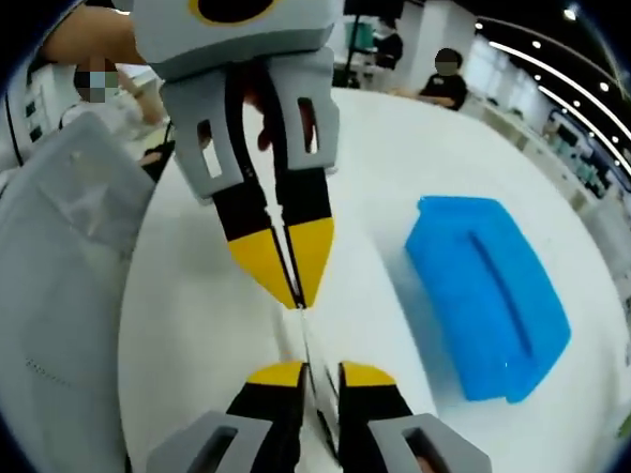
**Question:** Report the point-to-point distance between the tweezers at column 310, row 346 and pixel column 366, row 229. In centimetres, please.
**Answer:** 12.1 centimetres

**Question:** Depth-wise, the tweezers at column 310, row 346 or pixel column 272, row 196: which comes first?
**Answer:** The tweezers at column 310, row 346

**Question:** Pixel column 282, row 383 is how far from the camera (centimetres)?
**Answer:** 7.5 centimetres

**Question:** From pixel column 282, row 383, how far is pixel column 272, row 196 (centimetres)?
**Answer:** 18.9 centimetres

